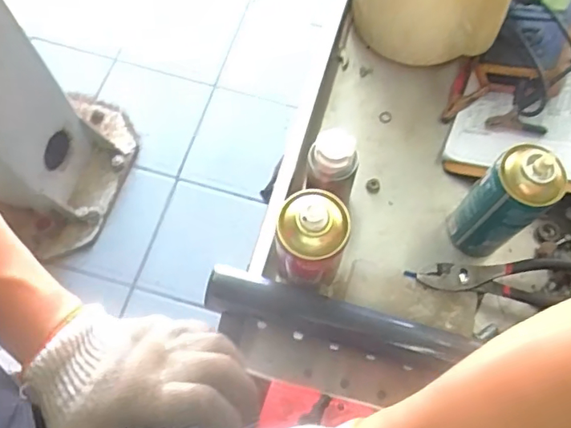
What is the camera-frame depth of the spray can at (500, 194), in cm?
55.1
